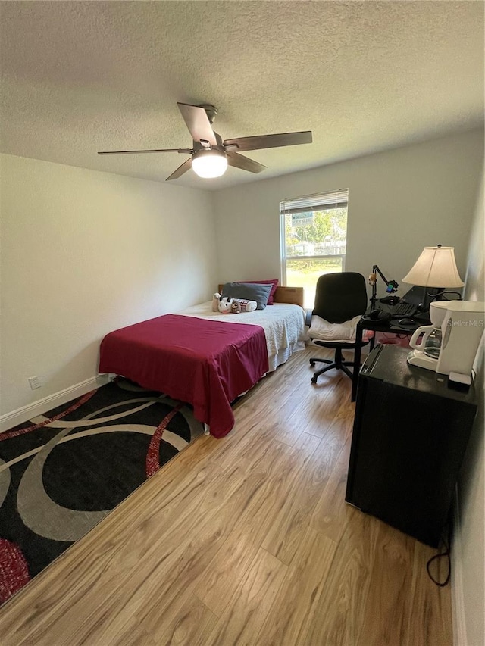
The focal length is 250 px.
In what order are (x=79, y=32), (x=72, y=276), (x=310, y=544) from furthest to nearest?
(x=72, y=276)
(x=310, y=544)
(x=79, y=32)

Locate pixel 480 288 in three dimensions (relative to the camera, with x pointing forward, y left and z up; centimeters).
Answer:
(139, -131, 19)

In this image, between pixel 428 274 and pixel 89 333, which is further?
pixel 89 333

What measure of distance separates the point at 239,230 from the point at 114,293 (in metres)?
2.03

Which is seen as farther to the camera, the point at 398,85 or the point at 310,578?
the point at 398,85

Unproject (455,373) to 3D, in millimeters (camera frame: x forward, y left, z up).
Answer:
(1139, -957, -229)

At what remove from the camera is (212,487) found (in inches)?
61.7

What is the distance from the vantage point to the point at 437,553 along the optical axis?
3.92 feet

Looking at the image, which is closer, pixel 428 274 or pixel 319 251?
pixel 428 274

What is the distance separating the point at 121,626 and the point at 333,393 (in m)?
2.06

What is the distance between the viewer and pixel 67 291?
2.50 meters

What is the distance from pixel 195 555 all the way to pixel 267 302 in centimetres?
272

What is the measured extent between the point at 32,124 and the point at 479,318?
2728mm

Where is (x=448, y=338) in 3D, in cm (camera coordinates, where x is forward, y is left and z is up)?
(114, -92, -7)

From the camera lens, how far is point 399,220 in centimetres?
267

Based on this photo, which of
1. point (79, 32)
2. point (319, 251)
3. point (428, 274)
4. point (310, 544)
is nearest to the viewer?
point (79, 32)

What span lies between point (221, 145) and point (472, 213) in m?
2.35

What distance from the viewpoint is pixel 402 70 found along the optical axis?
131cm

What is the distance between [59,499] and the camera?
5.05ft

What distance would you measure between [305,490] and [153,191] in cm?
342

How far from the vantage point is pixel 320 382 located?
2.65m

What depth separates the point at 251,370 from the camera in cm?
241

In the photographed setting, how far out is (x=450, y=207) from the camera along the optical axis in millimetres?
2410
